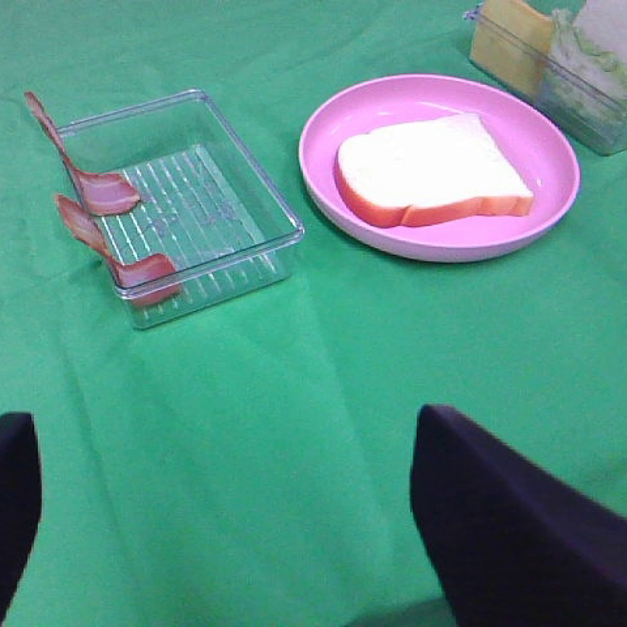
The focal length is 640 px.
Question: What's the remaining forward stroke to the bacon located at <89, 175>?
Answer: About 17.1 inches along the axis.

Question: The bacon located at <89, 175> right of the gripper?
Answer: no

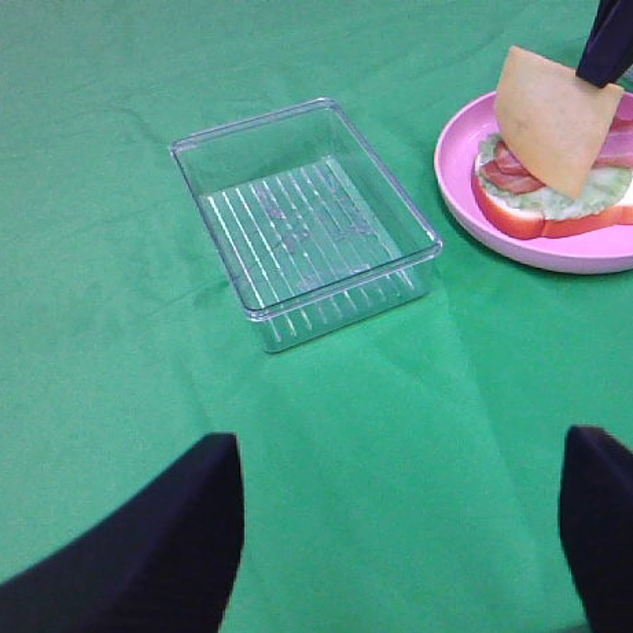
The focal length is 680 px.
Question: What's the remaining forward stroke to the plate located at <566, 247>?
Answer: About 14.6 inches along the axis.

Question: The plate located at <566, 247> right of the gripper?
Answer: yes

